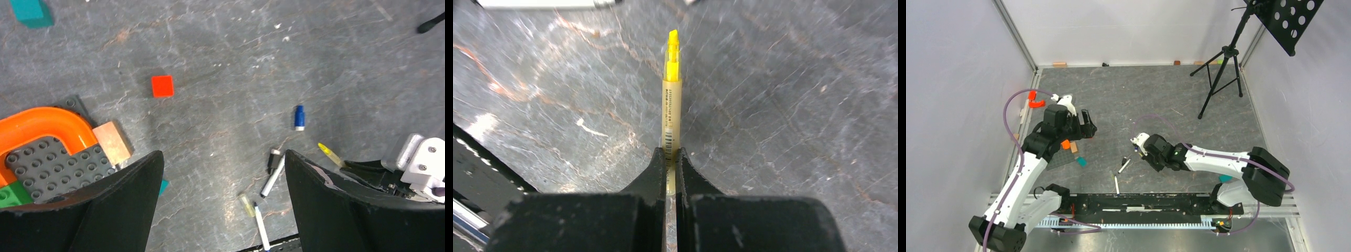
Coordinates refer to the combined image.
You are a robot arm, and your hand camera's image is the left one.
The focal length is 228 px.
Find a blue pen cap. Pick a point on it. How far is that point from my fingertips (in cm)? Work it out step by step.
Where the fingertips would meet: pixel (223, 155), depth ≈ 14.9 cm
Blue pen cap: pixel (299, 117), depth ≈ 36.8 cm
Forward = object depth − fingertip depth = 36.8 − 14.9 = 21.9 cm
Right of the fingertips ≈ 12.1 cm
Down from the fingertips ≈ -3.4 cm
Distance = √(forward² + right² + down²) = √(21.9² + 12.1² + (-3.4)²) = 25.3 cm
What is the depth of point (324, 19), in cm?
38.6
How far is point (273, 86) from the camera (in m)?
0.362
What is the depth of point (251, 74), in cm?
34.9
